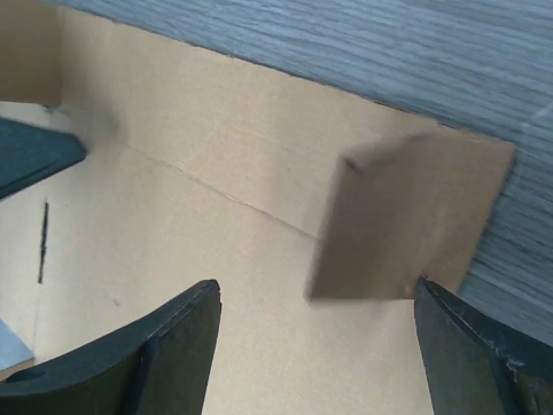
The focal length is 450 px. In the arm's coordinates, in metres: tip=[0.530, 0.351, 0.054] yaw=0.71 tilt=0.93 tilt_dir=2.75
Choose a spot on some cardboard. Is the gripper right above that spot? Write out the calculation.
Cardboard: pixel (8, 32)
Spot straight below the gripper: (357, 272)
Offset right in the picture ≈ -0.187 m
Offset up in the picture ≈ 0.116 m
Picture right, in the arm's axes = (cos(yaw), sin(yaw)) = (cos(0.71), sin(0.71)) = (0.758, 0.652)
Picture up, in the arm's axes = (-sin(yaw), cos(yaw)) = (-0.652, 0.758)
Move = offset right × picture right + offset up × picture up = -0.187 × (0.758, 0.652) + 0.116 × (-0.652, 0.758) = (-0.217, -0.034) m
New position = tip + move = (0.530, 0.351) + (-0.217, -0.034) = (0.313, 0.317) m
Distance to move = √((-0.217)² + (-0.034)²) = 0.220 m
Lined up (within 0.02 m)? 0.220 ≥ 0.02, so no
